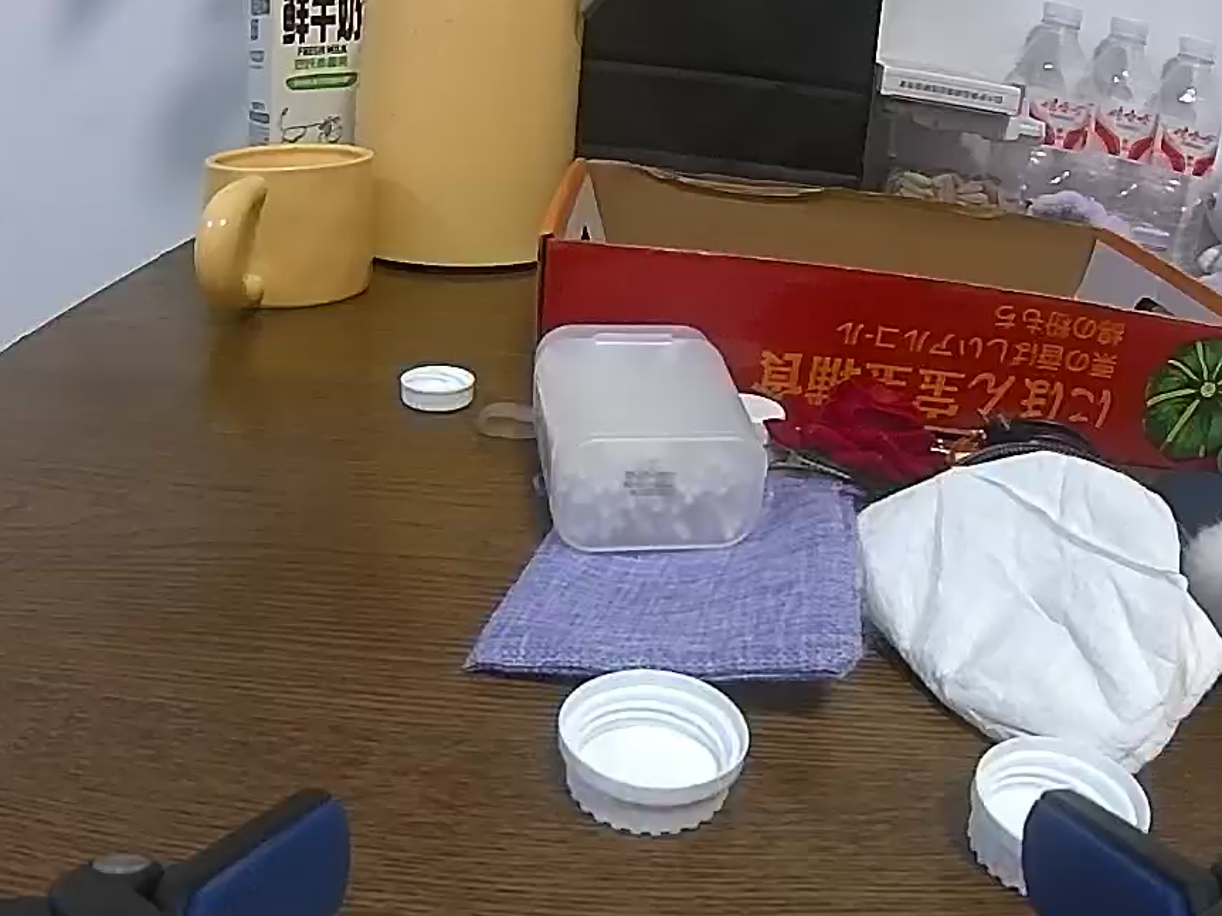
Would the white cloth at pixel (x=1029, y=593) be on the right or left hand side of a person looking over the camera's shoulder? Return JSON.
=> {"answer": "right"}
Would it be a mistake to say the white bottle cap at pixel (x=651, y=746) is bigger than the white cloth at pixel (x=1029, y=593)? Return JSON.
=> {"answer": "yes"}
